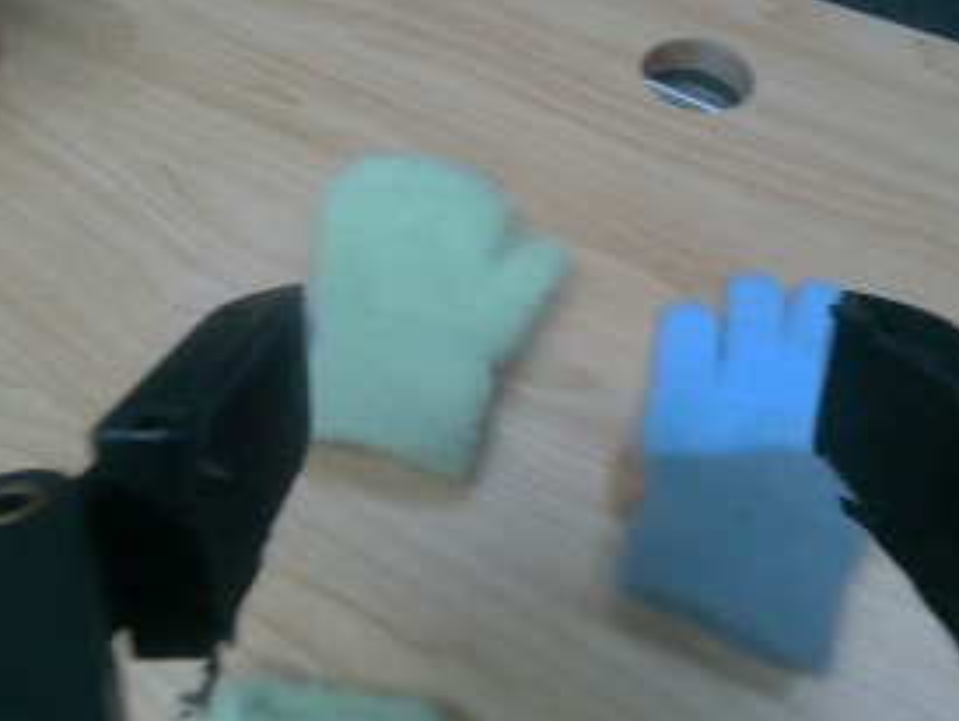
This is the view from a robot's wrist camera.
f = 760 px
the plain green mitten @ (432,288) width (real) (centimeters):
7
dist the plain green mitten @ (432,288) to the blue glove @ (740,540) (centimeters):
12
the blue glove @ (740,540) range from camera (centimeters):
20
